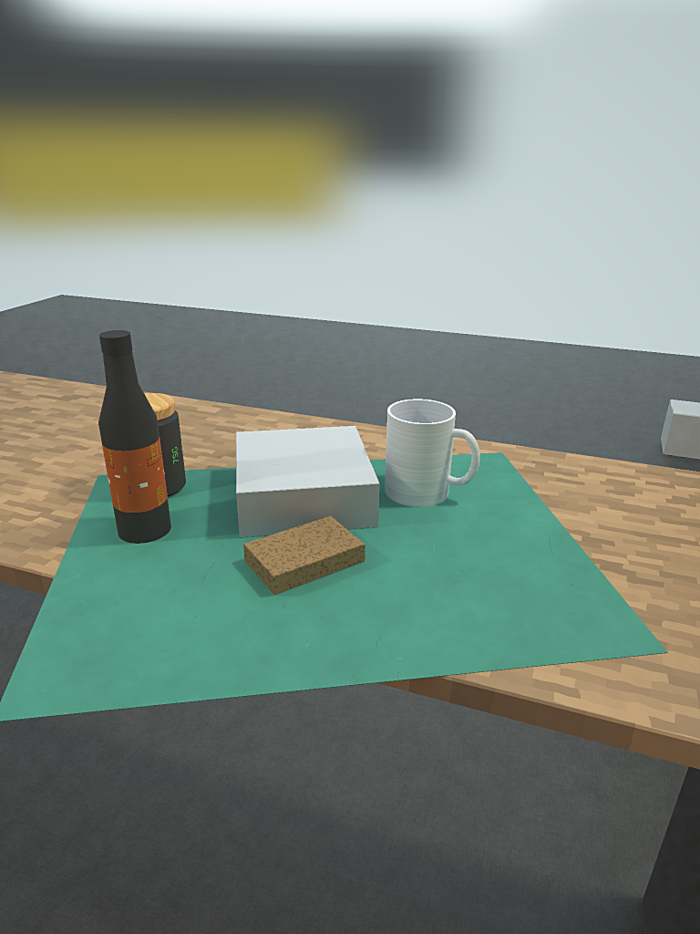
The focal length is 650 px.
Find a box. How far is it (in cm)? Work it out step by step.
Position in the image: (303, 480)
Endpoints: (236, 484), (376, 477)
Size in pixels = √((376 - 236)² + (484 - 477)²) = 140 px
Actual size ≈ 16.0 cm
Distance from the camera = focal length · actual size / size in pixels = 650 · 16.0 / 140 = 74.3 cm
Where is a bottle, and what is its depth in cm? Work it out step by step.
Position in the image: (131, 447)
Endpoints: (112, 330), (147, 541)
Size in pixels = √((147 - 112)² + (541 - 330)²) = 214 px
Actual size ≈ 23.5 cm
Distance from the camera = focal length · actual size / size in pixels = 650 · 23.5 / 214 = 71.4 cm
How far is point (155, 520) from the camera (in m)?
0.732
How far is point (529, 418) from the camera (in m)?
3.582
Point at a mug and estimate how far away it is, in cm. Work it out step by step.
Position in the image: (423, 452)
Endpoints: (431, 505), (434, 401)
Size in pixels = √((434 - 431)² + (505 - 401)²) = 104 px
Actual size ≈ 13.3 cm
Distance from the camera = focal length · actual size / size in pixels = 650 · 13.3 / 104 = 83.1 cm
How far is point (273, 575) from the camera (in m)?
0.644
